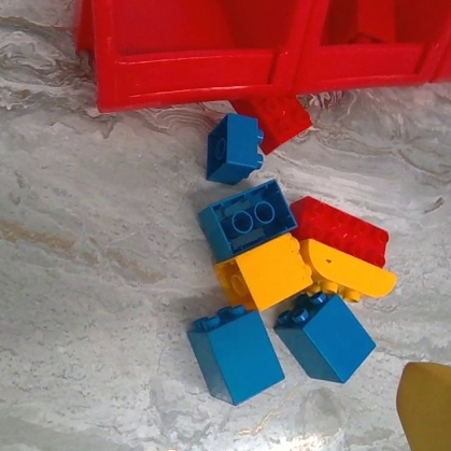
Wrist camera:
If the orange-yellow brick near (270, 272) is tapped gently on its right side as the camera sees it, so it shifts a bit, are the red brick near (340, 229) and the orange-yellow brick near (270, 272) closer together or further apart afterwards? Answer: Further apart
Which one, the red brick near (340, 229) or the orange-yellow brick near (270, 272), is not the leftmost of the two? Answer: The red brick
